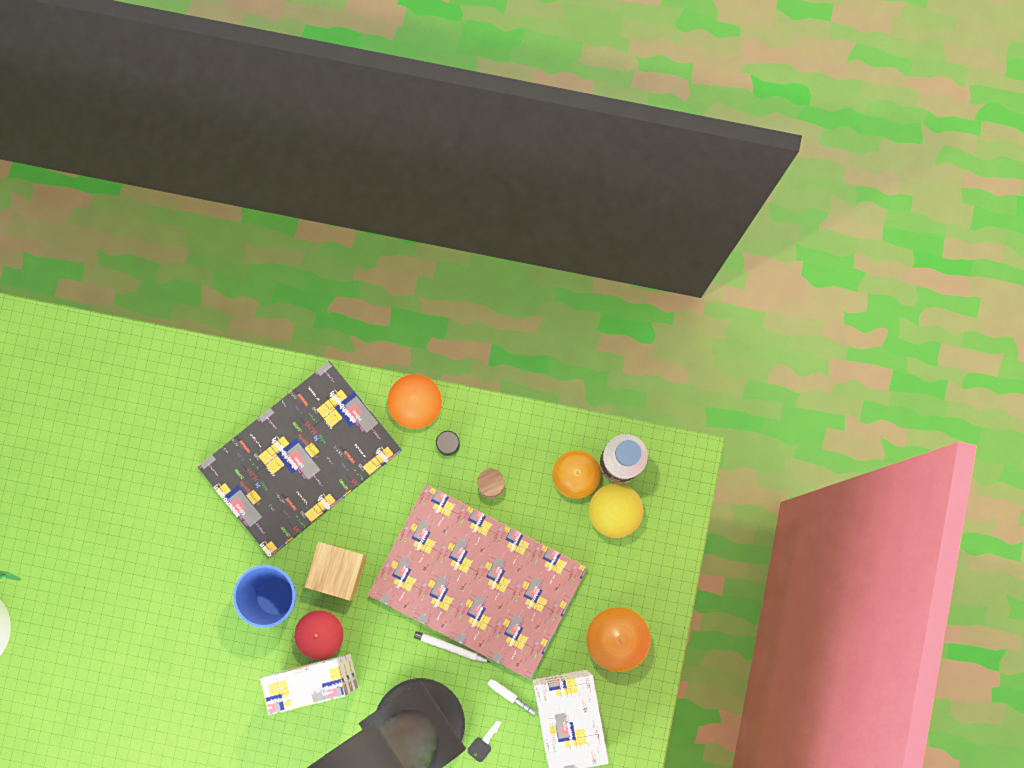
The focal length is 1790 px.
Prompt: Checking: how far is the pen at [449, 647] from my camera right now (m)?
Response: 2.19 m, roughly.

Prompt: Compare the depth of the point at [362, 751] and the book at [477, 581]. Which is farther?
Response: The book at [477, 581] is the farther one.

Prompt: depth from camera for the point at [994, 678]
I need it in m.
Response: The point at [994, 678] sits about 3.12 m away.

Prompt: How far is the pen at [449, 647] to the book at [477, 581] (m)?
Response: About 0.09 m apart.

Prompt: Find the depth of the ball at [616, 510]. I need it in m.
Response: Depth: 2.15 m.

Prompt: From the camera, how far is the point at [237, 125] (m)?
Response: Looks like 2.59 m.

